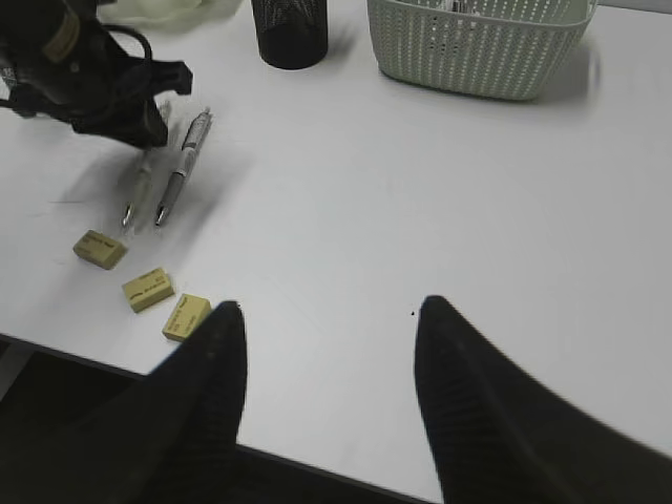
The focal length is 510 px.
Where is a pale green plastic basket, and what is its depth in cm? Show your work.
Pixel: (500, 49)
Edges: (374, 49), (570, 49)
Size in the image = 570 - 374 = 196 px
Real size ≈ 17.1 cm
Distance = focal length · real size / size in the image = 510 · 17.1 / 196 = 44.5 cm
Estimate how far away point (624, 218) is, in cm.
40.3
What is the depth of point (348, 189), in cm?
43.0
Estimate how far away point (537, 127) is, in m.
0.466
